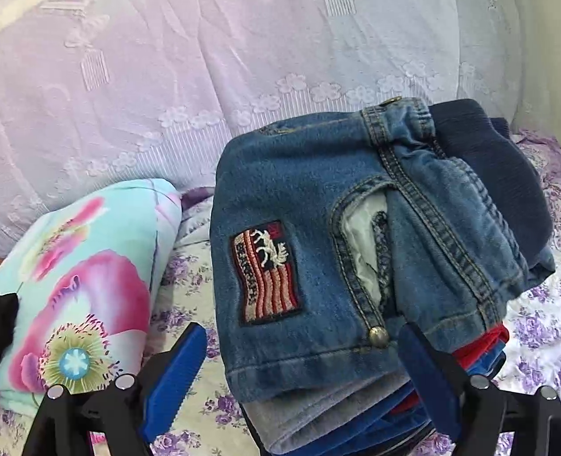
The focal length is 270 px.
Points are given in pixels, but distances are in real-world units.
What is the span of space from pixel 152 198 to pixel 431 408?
1.576 ft

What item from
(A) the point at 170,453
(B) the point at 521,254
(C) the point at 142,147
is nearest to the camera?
(B) the point at 521,254

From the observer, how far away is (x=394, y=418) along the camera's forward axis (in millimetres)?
144

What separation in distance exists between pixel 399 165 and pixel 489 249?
0.065 m

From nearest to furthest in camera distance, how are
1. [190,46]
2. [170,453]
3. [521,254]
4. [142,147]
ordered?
[521,254] < [170,453] < [190,46] < [142,147]

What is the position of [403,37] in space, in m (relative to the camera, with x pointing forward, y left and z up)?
(0.374, -0.212, 0.359)

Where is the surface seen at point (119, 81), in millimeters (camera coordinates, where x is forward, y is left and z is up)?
(363, 281, 260)

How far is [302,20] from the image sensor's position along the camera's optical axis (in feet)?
1.194

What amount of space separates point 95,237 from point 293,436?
0.363 m

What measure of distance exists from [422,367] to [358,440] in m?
0.120

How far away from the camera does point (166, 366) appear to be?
0.074m

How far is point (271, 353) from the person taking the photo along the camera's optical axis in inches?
4.55

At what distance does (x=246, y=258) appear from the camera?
0.144 m

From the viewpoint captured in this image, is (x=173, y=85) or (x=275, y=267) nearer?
(x=275, y=267)

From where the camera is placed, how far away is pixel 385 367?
0.104 meters

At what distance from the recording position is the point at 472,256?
0.100 meters

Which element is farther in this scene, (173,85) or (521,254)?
(173,85)

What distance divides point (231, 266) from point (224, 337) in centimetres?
3.9

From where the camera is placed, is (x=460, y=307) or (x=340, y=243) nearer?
(x=460, y=307)

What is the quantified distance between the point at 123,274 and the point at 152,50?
1.195ft

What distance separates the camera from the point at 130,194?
0.434m

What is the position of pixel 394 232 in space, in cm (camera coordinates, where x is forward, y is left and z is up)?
(12.3, -5.4, -0.2)

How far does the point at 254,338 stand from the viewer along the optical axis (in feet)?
0.398
